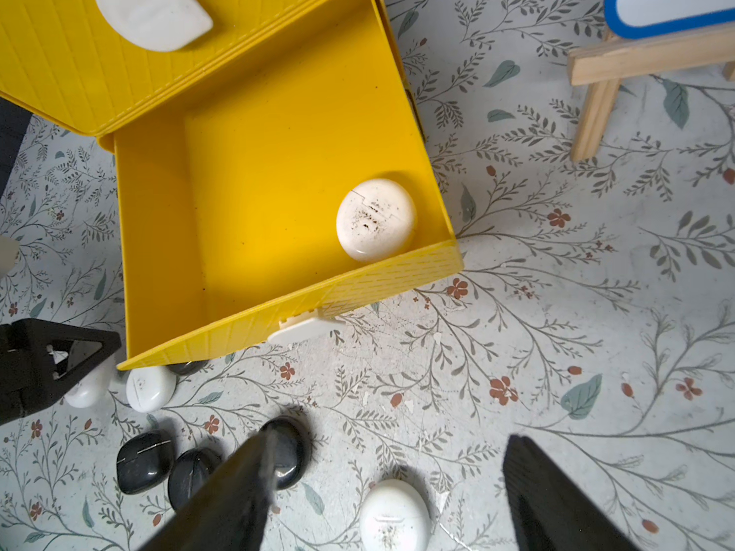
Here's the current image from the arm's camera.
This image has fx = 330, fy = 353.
point x=301, y=256 camera range: 22.7cm.
point x=199, y=236 camera range: 26.0cm.
point x=90, y=11 camera range: 15.0cm.
point x=95, y=507 camera range: 35.2cm.
point x=111, y=386 camera range: 37.8cm.
point x=317, y=457 camera range: 27.9cm.
lens-to-point x=456, y=465 distance: 23.9cm.
